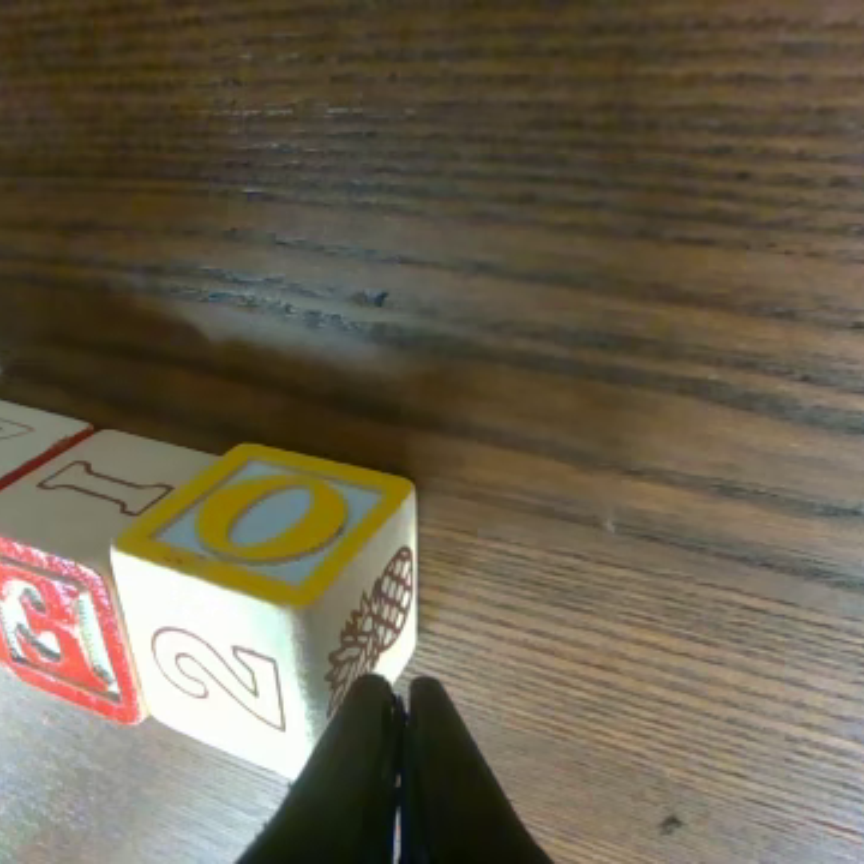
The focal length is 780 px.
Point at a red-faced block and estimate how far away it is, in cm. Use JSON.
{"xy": [34, 536], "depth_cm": 10.6}
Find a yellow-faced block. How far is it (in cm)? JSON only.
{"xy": [265, 565], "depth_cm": 9.3}
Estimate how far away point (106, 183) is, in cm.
11.1
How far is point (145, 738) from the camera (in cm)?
17.6
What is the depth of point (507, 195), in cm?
8.7
